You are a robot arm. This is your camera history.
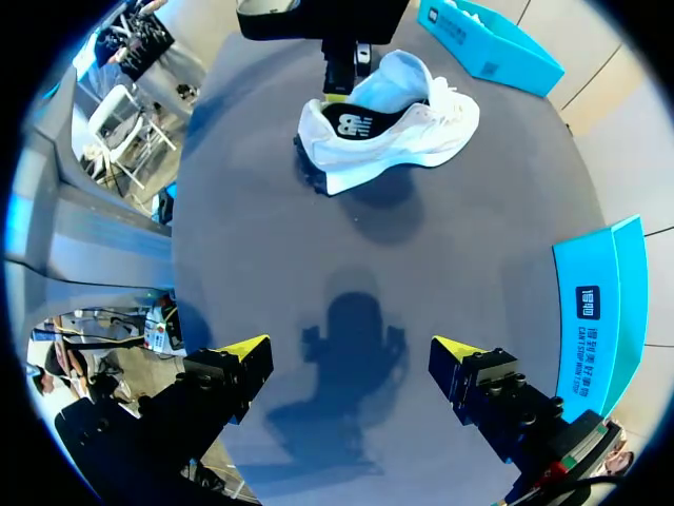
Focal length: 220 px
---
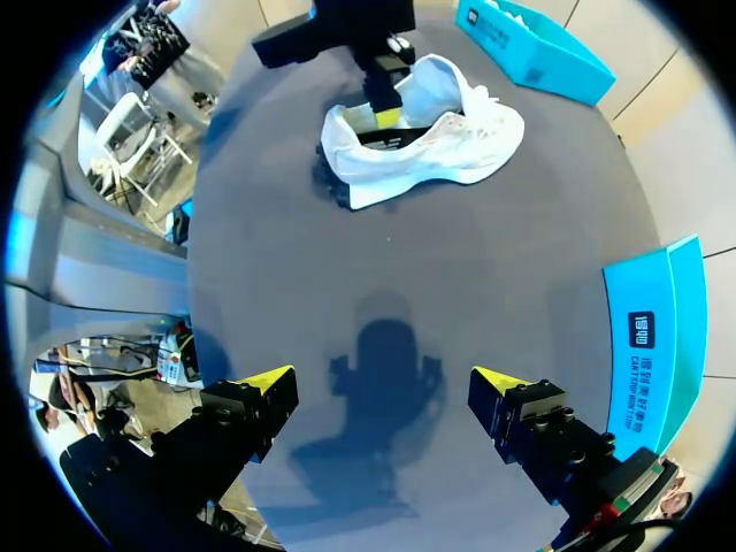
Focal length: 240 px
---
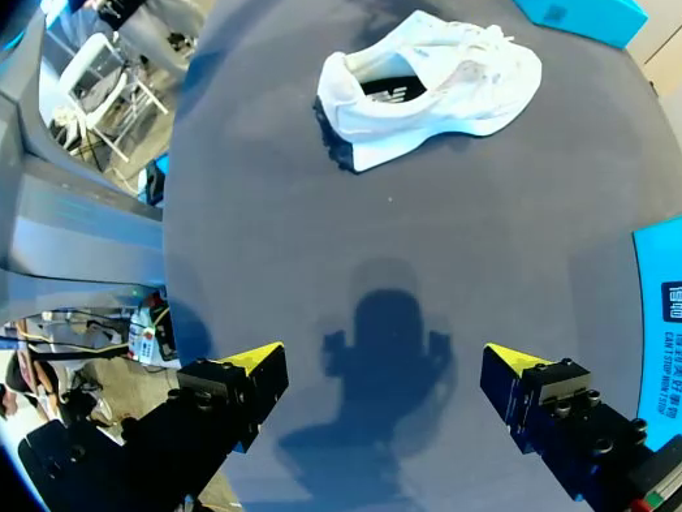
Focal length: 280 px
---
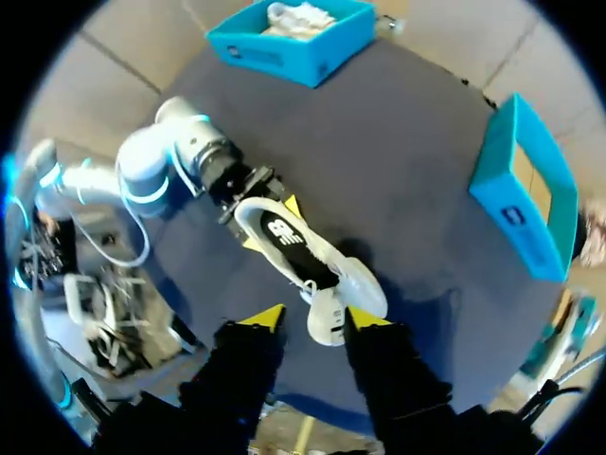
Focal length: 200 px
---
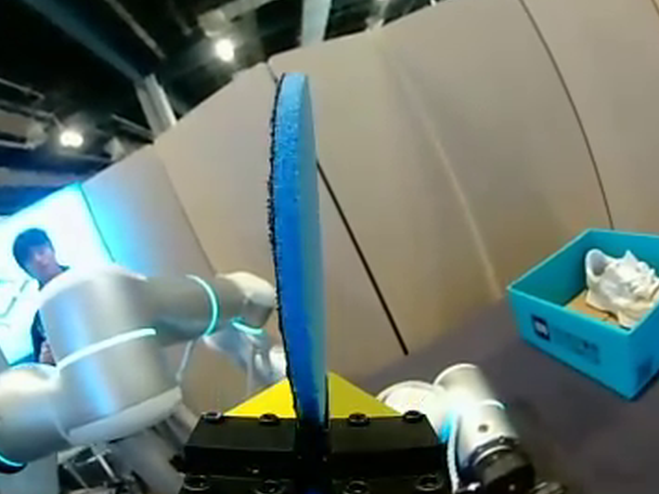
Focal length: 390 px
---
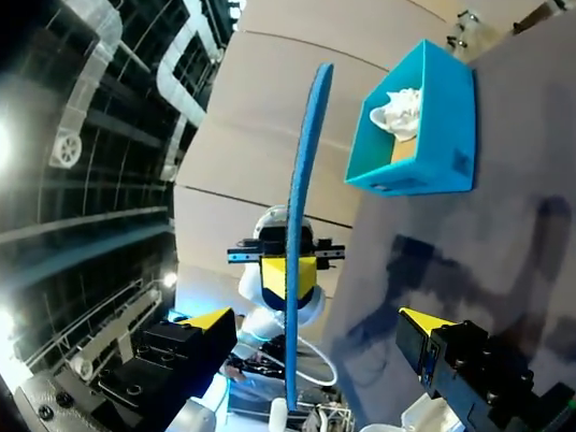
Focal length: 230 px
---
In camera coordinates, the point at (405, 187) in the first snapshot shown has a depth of 289 millimetres.
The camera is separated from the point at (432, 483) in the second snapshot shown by 243 millimetres.
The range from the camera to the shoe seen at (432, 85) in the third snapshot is 187 millimetres.
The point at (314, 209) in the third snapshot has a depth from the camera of 291 millimetres.
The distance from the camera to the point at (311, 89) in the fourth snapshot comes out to 376 millimetres.
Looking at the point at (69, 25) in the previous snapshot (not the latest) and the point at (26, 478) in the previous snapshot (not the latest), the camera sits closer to the point at (26, 478) in the previous snapshot (not the latest).
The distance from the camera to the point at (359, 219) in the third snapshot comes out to 282 millimetres.
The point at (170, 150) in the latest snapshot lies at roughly 5277 millimetres from the camera.
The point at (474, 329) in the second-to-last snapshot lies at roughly 985 millimetres from the camera.
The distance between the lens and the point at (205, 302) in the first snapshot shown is 272 millimetres.
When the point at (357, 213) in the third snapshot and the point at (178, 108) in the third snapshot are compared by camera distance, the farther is the point at (178, 108) in the third snapshot.
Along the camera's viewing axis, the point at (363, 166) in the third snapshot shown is 280 millimetres out.
